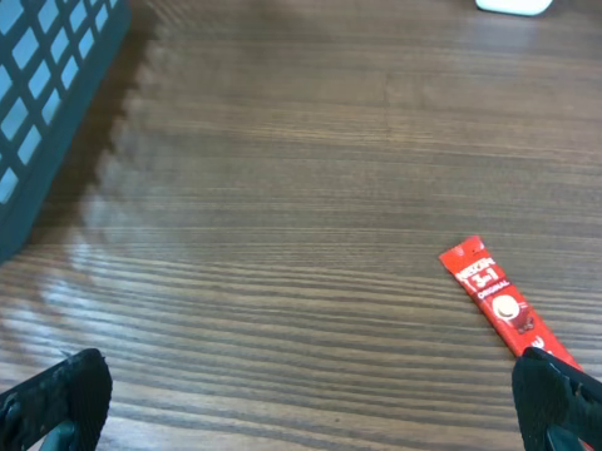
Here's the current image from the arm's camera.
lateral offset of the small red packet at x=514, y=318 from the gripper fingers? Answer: Right 13.2cm.
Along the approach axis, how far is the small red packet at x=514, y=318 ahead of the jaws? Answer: Approx. 14.0cm.
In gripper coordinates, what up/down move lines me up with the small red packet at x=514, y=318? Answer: Down 9.8cm.
